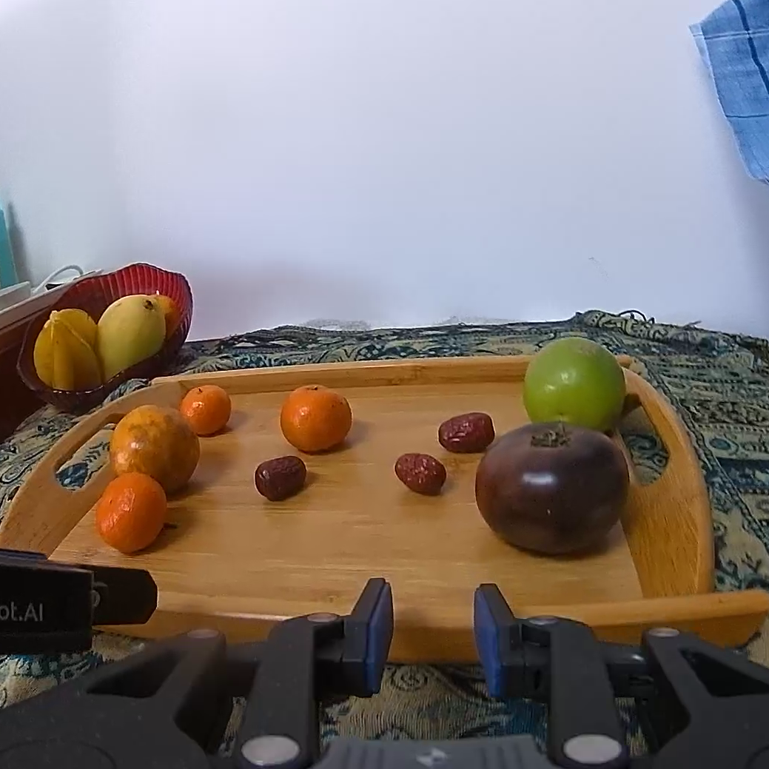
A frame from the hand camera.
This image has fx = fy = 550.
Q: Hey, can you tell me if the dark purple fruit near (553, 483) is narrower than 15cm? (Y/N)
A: Y.
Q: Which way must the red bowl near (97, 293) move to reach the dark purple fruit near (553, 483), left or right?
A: right
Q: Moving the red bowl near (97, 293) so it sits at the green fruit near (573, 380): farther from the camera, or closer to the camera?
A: closer
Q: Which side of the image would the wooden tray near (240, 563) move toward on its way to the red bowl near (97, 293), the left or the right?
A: left
